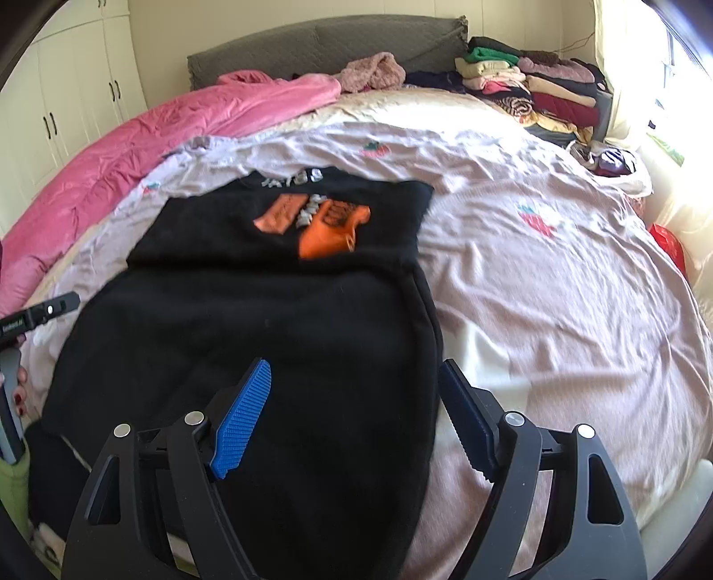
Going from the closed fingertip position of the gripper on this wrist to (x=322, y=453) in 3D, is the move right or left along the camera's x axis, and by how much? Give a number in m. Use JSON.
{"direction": "left", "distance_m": 0.020}

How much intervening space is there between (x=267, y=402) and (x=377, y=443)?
7.6 centimetres

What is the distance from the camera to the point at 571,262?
0.745ft

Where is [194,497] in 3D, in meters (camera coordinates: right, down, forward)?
(-0.037, 0.047, 0.041)

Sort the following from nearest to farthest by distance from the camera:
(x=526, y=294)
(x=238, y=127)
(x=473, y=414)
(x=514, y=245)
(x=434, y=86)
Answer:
(x=473, y=414), (x=526, y=294), (x=514, y=245), (x=238, y=127), (x=434, y=86)

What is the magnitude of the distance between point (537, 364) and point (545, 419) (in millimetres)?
43

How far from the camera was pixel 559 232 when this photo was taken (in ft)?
0.869

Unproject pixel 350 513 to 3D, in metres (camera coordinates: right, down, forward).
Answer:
(-0.002, 0.126, 0.120)

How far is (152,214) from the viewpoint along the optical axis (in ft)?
1.308

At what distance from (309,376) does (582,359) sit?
21.3cm

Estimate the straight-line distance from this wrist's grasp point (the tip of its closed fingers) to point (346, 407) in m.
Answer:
0.043

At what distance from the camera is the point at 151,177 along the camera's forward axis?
561 mm

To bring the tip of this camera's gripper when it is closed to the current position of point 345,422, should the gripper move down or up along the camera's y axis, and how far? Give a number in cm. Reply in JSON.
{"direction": "down", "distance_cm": 4.1}

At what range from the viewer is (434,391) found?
15.7cm

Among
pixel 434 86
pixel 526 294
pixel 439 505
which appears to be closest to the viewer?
pixel 439 505

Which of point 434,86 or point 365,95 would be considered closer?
point 365,95

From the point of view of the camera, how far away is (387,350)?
176mm

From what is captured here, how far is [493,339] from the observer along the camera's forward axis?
18.1 cm

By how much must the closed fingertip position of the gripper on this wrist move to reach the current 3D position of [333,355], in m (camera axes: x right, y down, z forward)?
(-0.015, 0.005, 0.049)

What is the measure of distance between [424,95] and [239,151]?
108.1cm

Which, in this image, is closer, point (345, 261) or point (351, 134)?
point (345, 261)

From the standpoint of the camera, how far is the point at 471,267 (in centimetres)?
23.3

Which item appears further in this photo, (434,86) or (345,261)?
(434,86)

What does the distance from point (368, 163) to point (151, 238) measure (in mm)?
350

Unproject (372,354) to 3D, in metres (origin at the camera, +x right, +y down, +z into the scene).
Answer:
(0.012, 0.040, 0.176)

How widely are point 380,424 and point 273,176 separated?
1.321 ft

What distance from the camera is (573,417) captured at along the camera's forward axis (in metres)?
0.130
